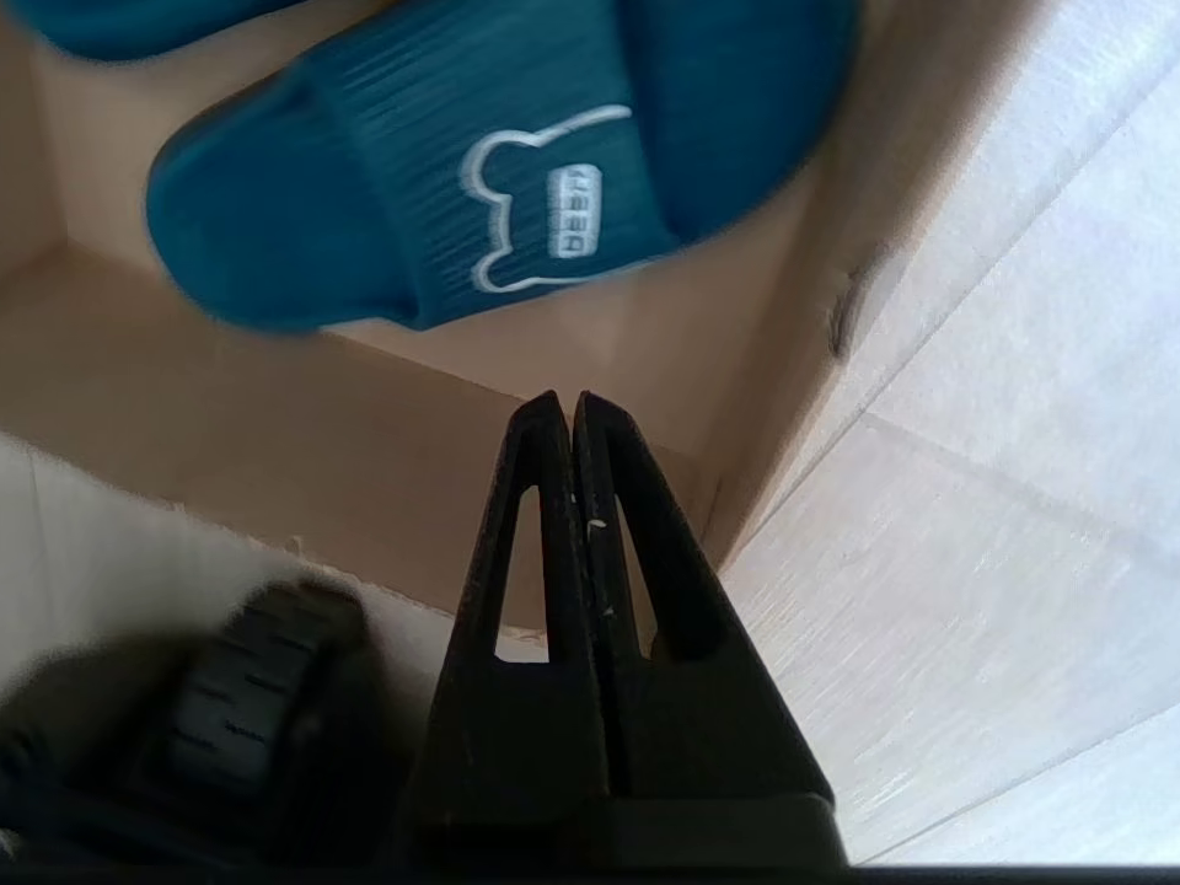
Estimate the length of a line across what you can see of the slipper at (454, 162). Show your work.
Physical span ≈ 23.0 cm
Opposite edges: (152, 169), (805, 156)
Apparent span = √((805 - 152)² + (169 - 156)²) = 653 px
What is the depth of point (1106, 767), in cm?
38.8
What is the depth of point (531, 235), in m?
0.249
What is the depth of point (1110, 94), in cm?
22.9
